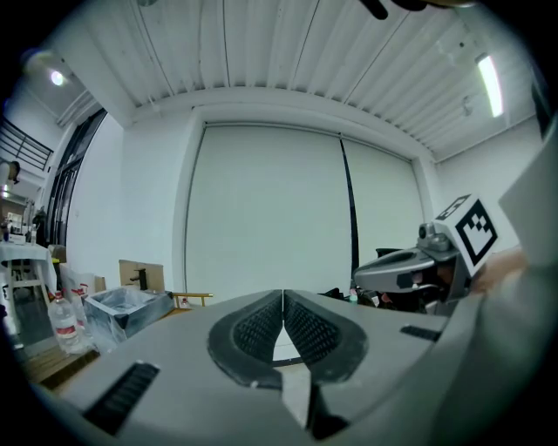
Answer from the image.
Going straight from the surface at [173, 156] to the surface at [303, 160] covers 140.5cm.
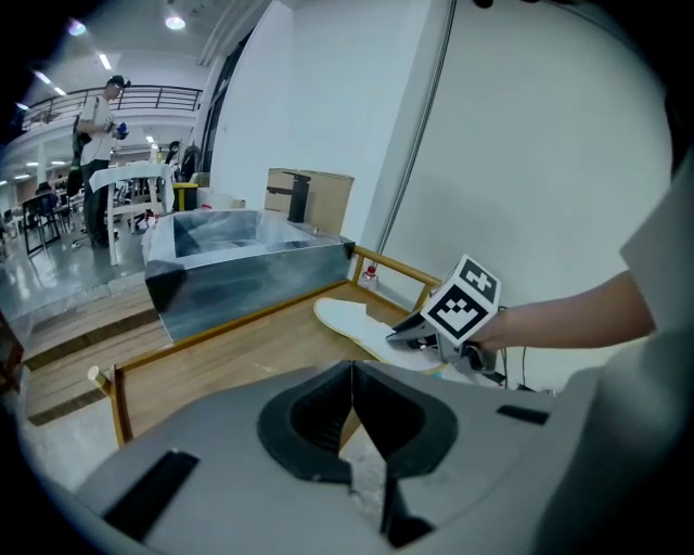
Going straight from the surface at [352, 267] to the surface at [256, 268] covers 35.6cm.
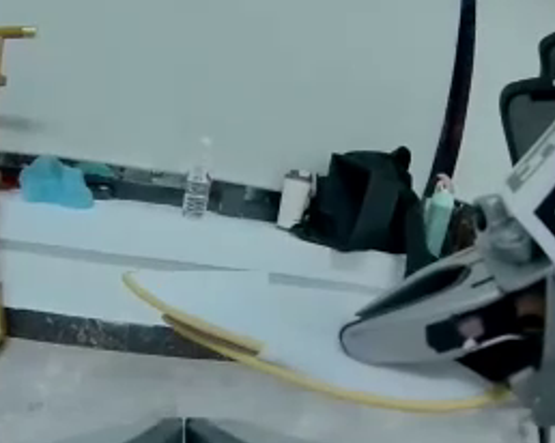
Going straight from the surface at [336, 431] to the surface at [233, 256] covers 52.6cm.
